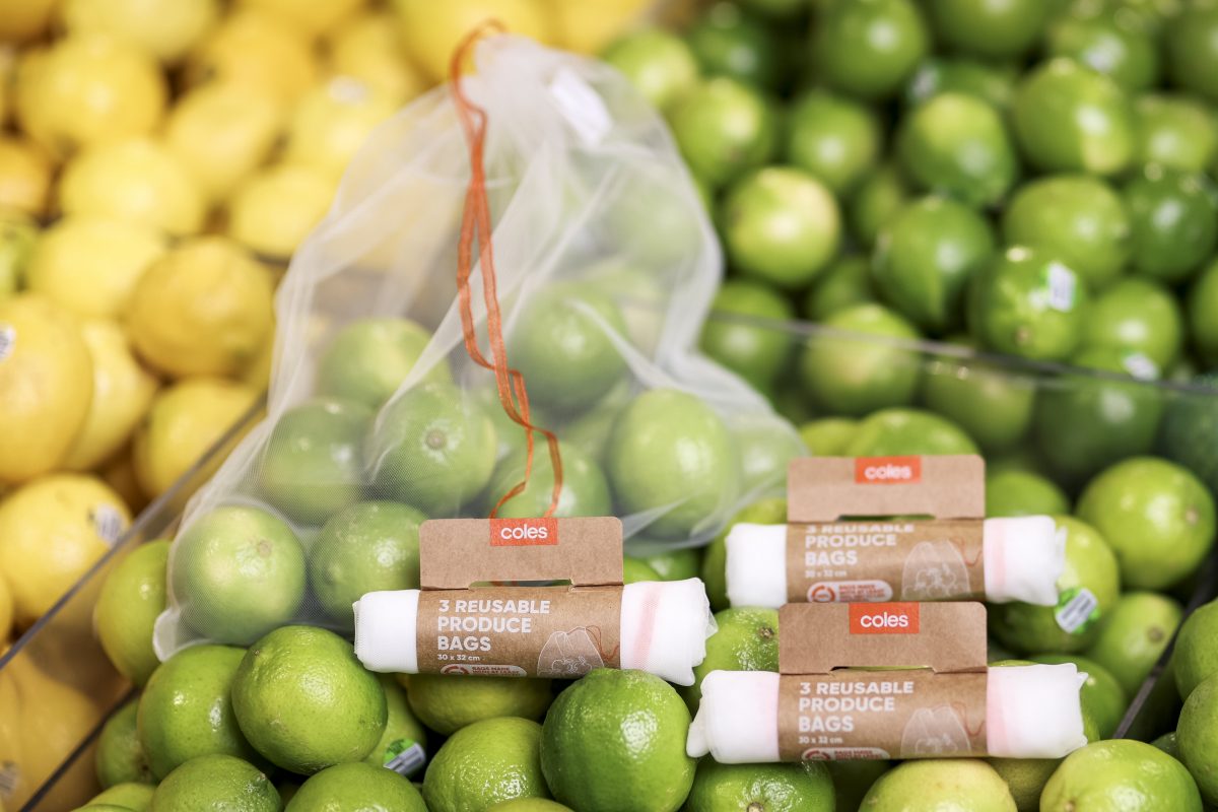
The vector from the lemon at (x=110, y=396) to the lime at (x=307, y=700) has a length of 23.9 cm.
From one end to the other, the brown cardboard label at (x=881, y=715) is roughly 6.8 cm.
In this image, the depth of the lime at (x=307, y=700) is roughly 61.9 cm.
Side to side, the width of the lime at (x=307, y=700) is about 5.4 cm.
The camera sees the brown cardboard label at (x=881, y=715) at a depth of 60.7 cm.
